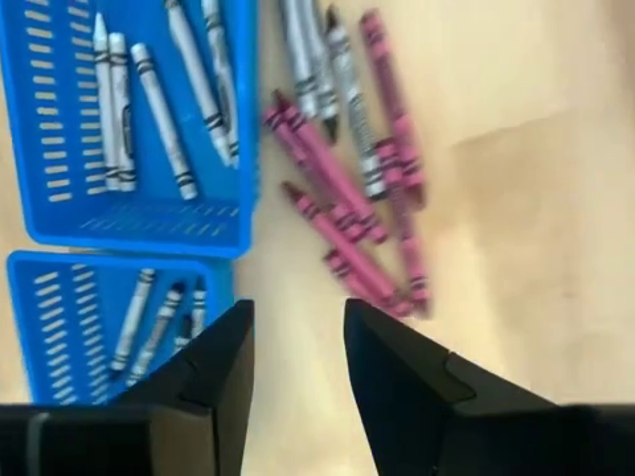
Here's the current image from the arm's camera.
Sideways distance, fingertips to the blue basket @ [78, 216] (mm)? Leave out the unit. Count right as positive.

-106

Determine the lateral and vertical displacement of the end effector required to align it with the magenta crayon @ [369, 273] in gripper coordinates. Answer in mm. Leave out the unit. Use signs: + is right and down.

43, 35

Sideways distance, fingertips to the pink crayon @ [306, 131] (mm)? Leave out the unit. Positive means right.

11

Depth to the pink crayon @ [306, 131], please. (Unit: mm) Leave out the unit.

207

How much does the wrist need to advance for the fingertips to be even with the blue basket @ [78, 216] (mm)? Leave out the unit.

117

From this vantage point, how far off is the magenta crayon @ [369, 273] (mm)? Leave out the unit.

215

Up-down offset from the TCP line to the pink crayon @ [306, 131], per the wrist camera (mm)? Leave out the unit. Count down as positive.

-32

